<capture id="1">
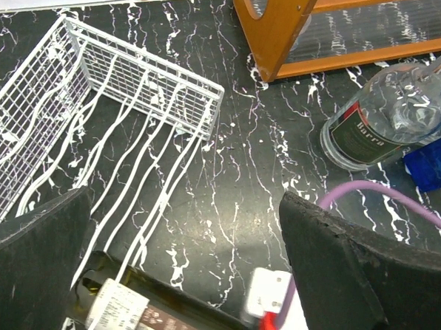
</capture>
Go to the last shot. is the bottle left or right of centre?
right

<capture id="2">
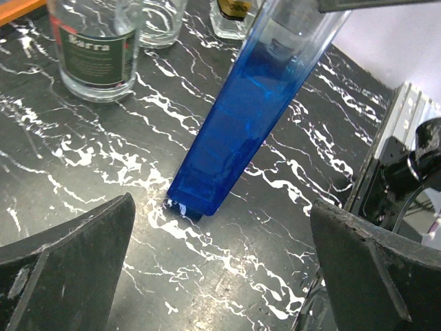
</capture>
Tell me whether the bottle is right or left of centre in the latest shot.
left

